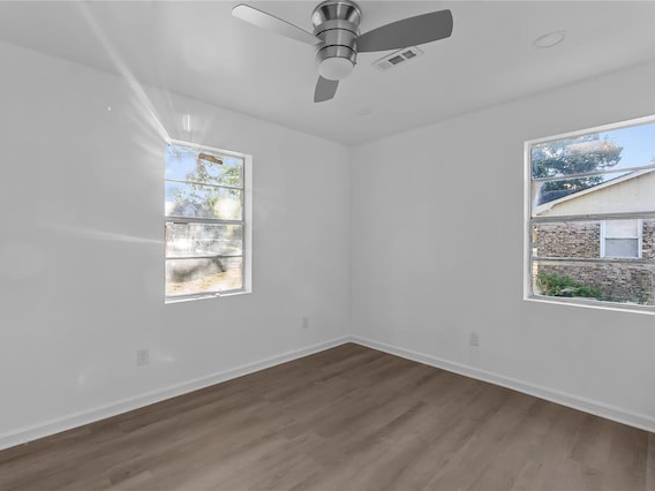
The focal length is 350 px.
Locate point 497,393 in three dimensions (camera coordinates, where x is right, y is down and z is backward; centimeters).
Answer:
(152, 133, -320)

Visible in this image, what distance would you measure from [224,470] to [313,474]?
54 centimetres

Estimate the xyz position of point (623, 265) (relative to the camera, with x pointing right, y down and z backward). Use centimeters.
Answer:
(233, 16, -286)

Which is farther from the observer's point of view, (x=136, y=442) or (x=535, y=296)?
(x=535, y=296)

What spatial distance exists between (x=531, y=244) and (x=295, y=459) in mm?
2722

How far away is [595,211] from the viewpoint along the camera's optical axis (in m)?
2.99

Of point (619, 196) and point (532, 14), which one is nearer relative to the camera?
point (532, 14)

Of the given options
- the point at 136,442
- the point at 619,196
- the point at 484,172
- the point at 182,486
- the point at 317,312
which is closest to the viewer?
the point at 182,486

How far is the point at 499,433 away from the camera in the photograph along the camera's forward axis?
2.55 m

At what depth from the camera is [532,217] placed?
3.32m

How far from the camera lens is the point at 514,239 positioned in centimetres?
333

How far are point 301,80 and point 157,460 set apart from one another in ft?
9.55

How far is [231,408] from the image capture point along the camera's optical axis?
2.86m

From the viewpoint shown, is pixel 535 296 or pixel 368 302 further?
pixel 368 302

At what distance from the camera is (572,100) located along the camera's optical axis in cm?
302

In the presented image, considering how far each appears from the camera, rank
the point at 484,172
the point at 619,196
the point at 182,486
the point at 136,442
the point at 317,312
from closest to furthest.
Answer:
the point at 182,486, the point at 136,442, the point at 619,196, the point at 484,172, the point at 317,312

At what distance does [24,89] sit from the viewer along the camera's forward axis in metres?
2.34

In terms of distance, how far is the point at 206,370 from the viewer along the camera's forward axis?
3.30 m

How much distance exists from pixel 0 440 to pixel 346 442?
2282 mm

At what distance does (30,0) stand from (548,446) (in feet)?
13.7

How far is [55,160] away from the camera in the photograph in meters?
2.46

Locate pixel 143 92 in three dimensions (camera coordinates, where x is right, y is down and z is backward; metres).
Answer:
(-1.54, -1.28, -2.87)

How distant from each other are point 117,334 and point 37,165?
1373 mm
